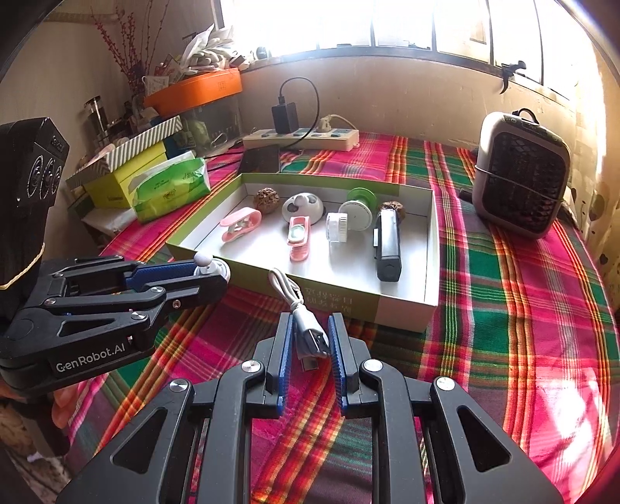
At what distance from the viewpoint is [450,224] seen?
0.756ft

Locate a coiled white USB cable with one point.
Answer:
(306, 330)

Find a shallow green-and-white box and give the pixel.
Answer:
(432,248)

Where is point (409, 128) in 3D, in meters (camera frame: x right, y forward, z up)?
(0.238, 0.461, 0.310)

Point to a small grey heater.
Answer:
(521, 175)

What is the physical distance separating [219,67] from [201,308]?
574mm

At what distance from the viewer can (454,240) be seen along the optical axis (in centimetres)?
21.3

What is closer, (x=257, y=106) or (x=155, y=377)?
(x=155, y=377)

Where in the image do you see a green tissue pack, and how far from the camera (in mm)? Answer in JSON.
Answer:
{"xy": [171, 188], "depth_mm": 314}

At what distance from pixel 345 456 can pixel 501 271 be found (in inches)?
8.19

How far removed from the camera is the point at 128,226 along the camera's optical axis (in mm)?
333

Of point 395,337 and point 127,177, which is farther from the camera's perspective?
point 127,177

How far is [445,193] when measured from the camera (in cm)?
26.9

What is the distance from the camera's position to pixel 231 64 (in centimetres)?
44.5

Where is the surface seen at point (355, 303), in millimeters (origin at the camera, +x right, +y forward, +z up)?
(31, 153, -28)

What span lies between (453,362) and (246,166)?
1.304 feet

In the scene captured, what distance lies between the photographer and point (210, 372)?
0.492 ft

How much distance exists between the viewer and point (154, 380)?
0.473ft

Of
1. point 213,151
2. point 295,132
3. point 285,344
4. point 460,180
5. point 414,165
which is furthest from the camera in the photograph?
point 213,151

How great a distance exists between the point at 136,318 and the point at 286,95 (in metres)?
0.639

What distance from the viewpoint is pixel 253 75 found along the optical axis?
1.640ft
